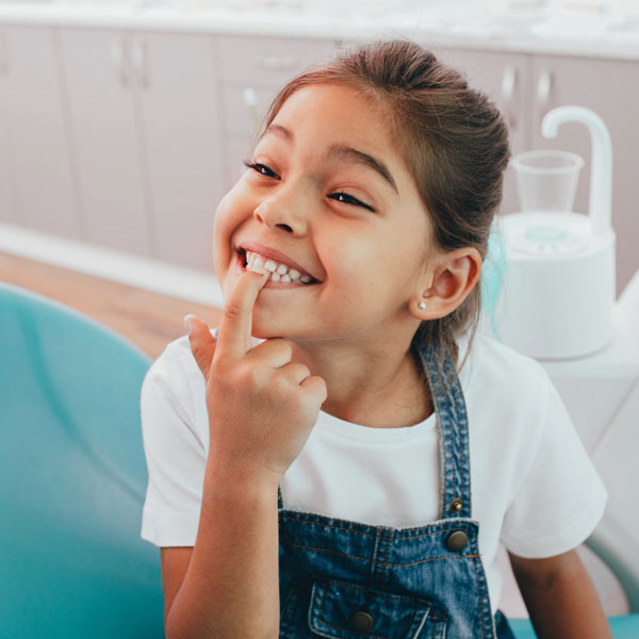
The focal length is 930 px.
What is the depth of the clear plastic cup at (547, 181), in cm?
152.8
